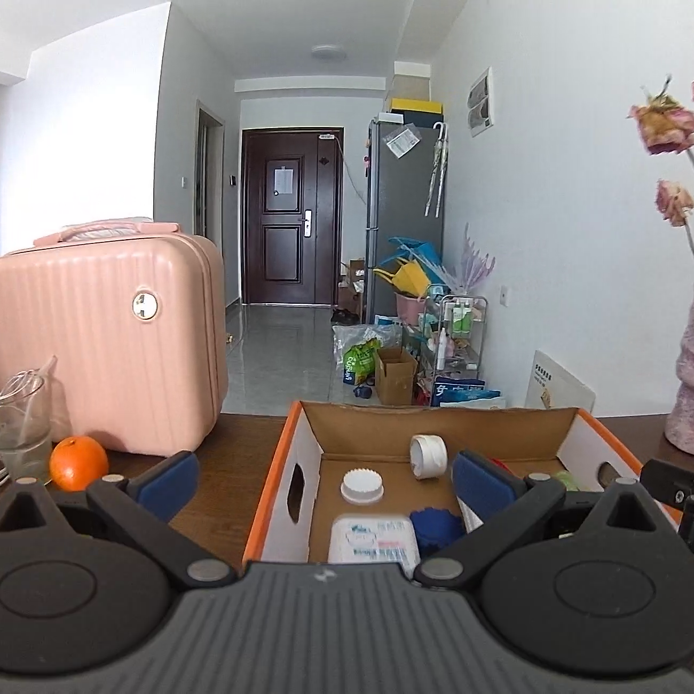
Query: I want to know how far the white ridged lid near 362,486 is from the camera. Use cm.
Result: 35.4 centimeters
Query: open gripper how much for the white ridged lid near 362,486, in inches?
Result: 1.6 inches
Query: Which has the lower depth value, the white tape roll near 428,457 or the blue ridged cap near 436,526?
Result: the blue ridged cap
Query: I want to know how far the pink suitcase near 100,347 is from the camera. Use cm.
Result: 34.8 centimeters
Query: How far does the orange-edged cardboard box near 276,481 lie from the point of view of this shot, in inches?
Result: 10.9 inches
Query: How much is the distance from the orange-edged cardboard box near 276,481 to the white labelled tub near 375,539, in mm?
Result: 82 millimeters
